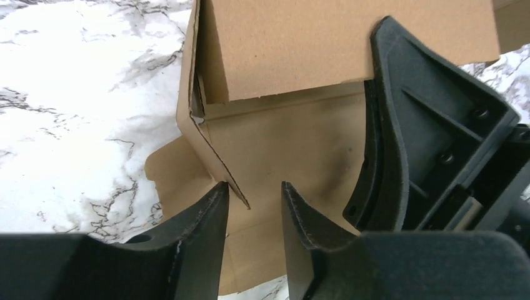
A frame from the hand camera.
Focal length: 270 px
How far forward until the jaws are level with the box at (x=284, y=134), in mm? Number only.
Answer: 75
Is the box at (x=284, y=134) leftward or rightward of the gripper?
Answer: right
